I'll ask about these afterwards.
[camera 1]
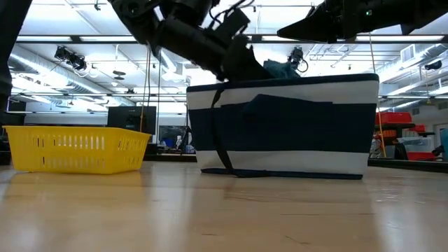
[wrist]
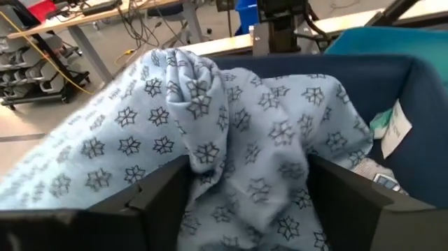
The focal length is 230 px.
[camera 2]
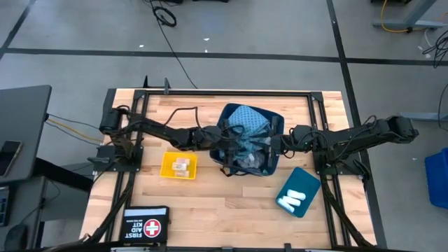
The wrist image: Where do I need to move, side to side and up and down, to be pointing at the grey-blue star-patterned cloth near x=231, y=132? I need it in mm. Left 8 mm / up 19 mm
